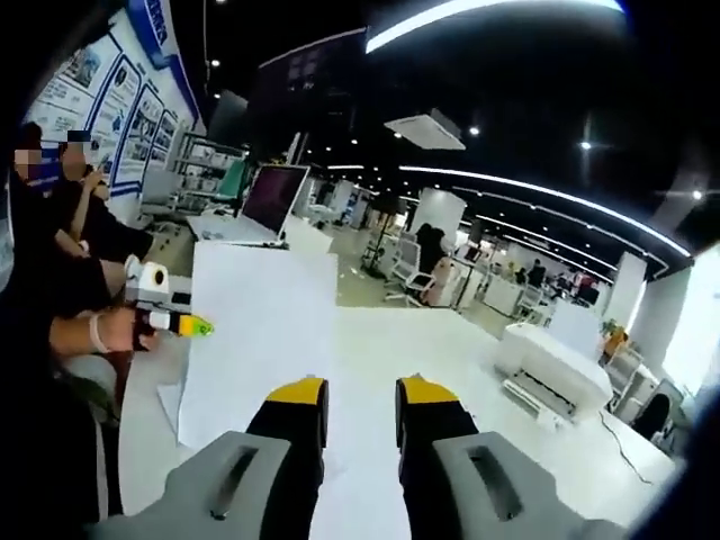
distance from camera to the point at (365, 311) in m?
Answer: 0.79 m.
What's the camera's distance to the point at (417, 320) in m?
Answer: 0.85 m.
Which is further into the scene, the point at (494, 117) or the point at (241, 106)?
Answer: The point at (494, 117).
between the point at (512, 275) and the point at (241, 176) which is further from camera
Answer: The point at (512, 275).
